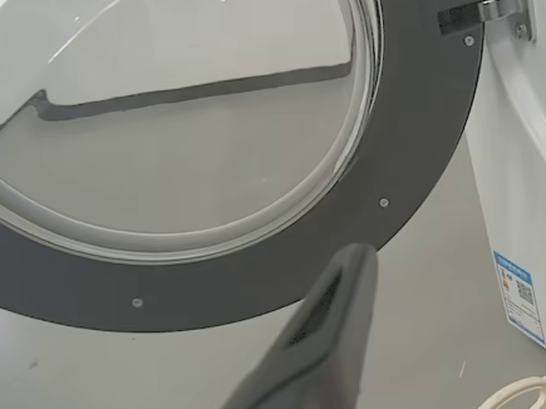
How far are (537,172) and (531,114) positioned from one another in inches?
2.05

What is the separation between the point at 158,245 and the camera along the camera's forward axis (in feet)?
1.678

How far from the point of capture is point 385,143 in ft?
1.612

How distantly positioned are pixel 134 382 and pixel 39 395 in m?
0.136

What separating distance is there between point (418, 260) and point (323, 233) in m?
0.465

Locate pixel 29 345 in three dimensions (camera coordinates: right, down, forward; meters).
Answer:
(-0.362, 0.220, 1.116)

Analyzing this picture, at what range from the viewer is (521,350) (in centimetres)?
70.8

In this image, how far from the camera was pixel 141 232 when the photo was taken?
50.5 centimetres

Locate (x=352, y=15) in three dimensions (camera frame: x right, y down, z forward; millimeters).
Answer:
(55, -138, 455)

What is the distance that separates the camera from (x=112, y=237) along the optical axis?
0.505 m

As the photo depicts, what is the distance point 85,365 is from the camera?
1021 mm

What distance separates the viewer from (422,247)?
968 millimetres

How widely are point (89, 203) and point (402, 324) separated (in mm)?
484

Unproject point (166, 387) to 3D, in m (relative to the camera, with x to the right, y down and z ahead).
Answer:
(-0.137, 0.246, 0.915)

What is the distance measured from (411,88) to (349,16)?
71mm

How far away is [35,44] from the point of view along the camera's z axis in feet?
1.475

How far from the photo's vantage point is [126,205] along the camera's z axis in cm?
48.7
